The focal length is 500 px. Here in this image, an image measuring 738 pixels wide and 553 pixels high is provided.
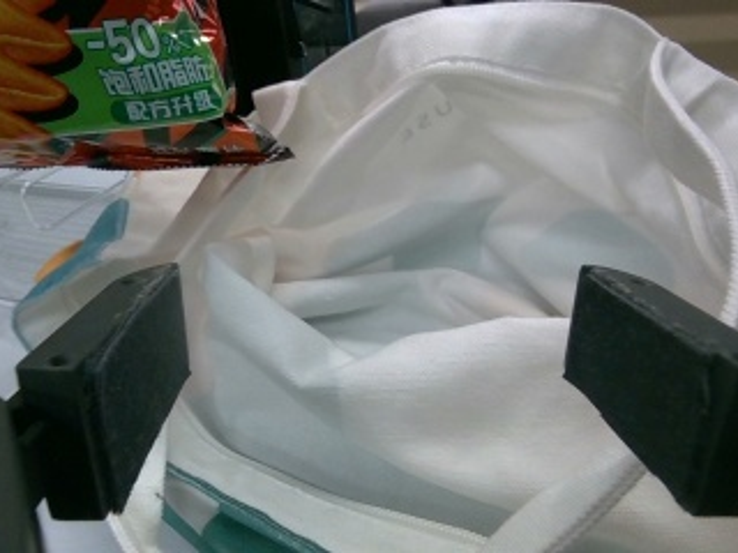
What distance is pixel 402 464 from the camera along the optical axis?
15.4 cm

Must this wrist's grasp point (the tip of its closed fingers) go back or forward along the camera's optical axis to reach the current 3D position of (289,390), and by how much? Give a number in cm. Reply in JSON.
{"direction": "forward", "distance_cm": 5.4}

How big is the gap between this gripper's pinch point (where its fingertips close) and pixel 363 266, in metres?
0.15

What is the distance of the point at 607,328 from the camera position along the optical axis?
90 mm

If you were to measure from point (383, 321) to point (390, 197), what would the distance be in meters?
0.06

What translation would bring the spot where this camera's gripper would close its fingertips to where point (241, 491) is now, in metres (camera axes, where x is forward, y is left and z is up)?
(0.046, 0.046, -0.063)

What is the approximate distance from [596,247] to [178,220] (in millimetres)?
190

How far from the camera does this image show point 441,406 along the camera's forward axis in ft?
0.50

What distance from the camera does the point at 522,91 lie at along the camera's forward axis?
215mm

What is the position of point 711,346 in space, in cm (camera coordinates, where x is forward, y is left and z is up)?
(7.1, -4.7, -1.0)

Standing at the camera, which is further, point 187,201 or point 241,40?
point 241,40

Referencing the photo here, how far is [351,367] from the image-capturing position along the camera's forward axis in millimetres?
158

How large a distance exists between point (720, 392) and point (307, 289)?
20.5 cm

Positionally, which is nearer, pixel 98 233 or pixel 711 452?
pixel 711 452

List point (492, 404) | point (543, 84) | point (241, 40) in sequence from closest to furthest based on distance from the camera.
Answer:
point (492, 404), point (543, 84), point (241, 40)

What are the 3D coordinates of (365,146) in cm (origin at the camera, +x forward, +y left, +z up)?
(23.7, 0.2, 6.2)

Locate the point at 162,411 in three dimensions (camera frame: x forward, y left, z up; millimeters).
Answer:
(86, 36, -23)

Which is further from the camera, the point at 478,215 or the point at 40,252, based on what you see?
the point at 40,252

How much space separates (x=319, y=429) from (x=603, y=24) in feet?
0.59

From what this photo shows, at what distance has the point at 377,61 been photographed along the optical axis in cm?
23.1

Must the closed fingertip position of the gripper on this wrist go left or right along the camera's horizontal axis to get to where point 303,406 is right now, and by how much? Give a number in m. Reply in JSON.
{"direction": "left", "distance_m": 0.027}

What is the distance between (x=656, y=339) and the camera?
79 mm

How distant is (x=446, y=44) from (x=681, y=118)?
0.10m

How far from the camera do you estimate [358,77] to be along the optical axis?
0.23 meters

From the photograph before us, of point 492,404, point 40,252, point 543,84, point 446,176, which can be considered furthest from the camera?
point 40,252

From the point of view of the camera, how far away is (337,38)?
6.166ft

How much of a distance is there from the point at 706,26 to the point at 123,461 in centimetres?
162.8
